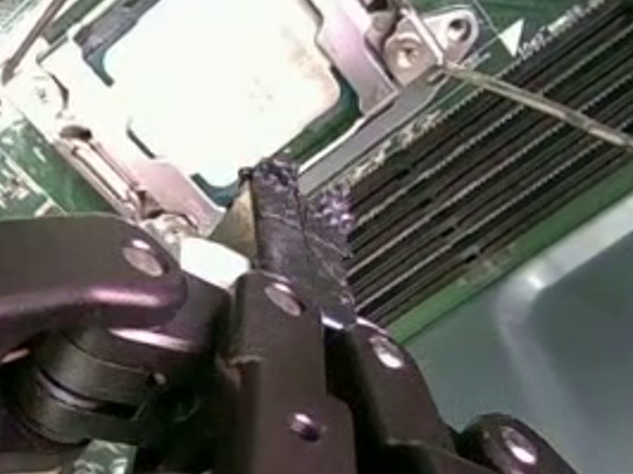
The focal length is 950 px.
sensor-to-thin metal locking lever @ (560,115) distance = 23.1 cm
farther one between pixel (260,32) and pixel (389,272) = pixel (389,272)
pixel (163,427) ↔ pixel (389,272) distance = 14.3 cm
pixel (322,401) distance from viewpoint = 10.0 cm
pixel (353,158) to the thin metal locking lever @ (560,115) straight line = 4.9 cm
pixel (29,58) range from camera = 21.0 cm
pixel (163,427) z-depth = 11.1 cm
